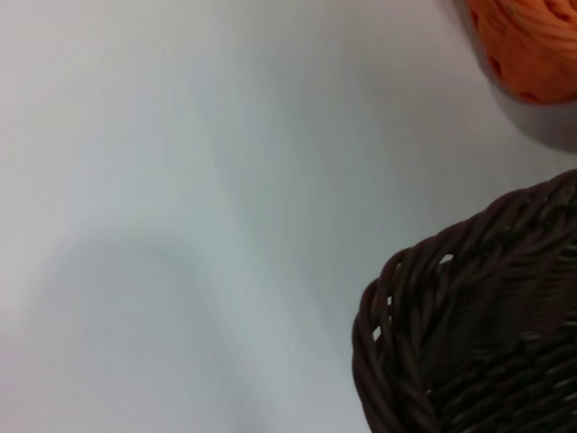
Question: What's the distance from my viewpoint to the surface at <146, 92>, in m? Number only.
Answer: 0.289

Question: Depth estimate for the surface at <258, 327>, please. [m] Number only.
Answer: 0.264

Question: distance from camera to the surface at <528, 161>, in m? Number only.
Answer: 0.291

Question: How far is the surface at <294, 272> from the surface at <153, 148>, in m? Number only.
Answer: 0.087

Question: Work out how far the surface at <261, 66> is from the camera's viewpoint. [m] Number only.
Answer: 0.296

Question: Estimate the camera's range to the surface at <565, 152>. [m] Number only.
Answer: 0.293

